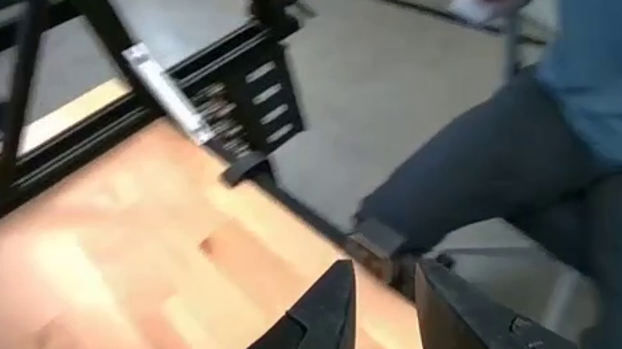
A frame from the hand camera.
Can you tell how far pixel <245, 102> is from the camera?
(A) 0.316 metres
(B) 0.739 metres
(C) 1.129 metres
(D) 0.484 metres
B
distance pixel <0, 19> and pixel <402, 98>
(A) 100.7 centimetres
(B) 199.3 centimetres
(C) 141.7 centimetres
C
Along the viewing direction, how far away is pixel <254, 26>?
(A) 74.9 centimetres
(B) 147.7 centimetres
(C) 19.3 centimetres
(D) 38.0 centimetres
A
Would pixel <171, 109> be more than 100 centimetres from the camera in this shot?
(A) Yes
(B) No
B
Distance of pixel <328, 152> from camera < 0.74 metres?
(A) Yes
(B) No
B
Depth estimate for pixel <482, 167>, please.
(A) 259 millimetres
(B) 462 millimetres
B
